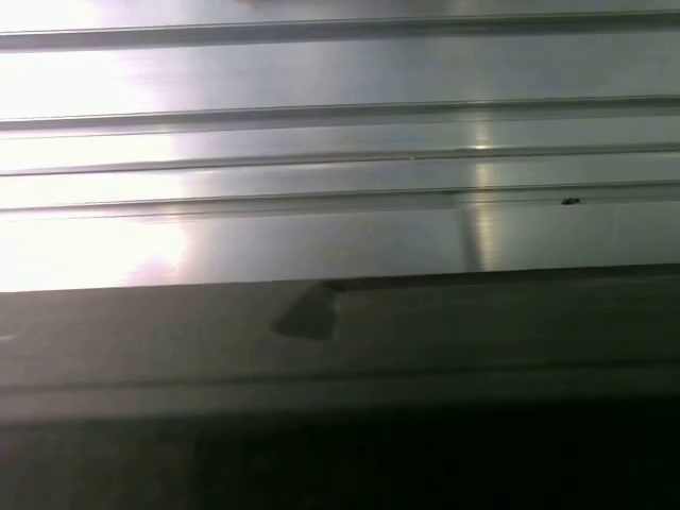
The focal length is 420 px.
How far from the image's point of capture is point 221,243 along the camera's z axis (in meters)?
0.21

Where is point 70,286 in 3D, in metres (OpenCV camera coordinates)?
(-0.131, 0.013, 0.205)

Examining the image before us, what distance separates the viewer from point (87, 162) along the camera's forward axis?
0.643ft

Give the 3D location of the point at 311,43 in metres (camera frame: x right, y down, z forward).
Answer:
(-0.012, -0.100, 0.193)

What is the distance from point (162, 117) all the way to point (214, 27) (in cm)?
4.8

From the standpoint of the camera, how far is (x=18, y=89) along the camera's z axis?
0.632ft

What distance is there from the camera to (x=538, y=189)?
8.28 inches

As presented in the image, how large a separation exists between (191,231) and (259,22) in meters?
0.10

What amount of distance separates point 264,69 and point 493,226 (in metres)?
0.14

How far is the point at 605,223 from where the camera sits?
216mm

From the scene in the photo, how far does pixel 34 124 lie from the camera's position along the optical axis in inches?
7.62

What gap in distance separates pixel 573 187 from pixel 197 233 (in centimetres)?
18.9

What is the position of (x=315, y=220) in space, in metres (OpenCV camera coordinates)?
(-0.011, -0.019, 0.211)

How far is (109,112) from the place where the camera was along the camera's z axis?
19.3cm

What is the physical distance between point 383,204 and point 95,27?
158 mm

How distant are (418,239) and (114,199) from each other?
14.9cm

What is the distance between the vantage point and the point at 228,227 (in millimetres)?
207

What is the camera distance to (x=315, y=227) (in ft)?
0.69
